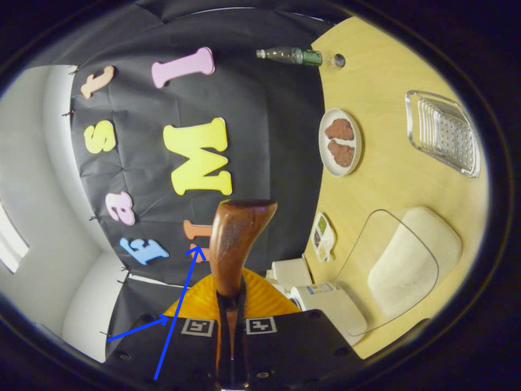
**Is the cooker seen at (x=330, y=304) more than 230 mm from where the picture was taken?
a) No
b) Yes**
b

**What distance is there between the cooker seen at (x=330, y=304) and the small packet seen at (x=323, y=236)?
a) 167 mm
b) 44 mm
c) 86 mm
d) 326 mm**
d

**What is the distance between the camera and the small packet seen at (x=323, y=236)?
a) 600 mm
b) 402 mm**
a

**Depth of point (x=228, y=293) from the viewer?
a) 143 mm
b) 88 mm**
b

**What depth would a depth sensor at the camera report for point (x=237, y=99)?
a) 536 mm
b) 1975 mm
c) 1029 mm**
a

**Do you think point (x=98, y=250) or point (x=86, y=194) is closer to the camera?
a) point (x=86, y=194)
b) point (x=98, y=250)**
a

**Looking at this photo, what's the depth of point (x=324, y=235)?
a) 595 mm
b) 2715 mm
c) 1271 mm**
a

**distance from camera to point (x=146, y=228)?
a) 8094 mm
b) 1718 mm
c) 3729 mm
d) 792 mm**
d

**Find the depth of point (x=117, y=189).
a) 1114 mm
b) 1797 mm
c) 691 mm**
c

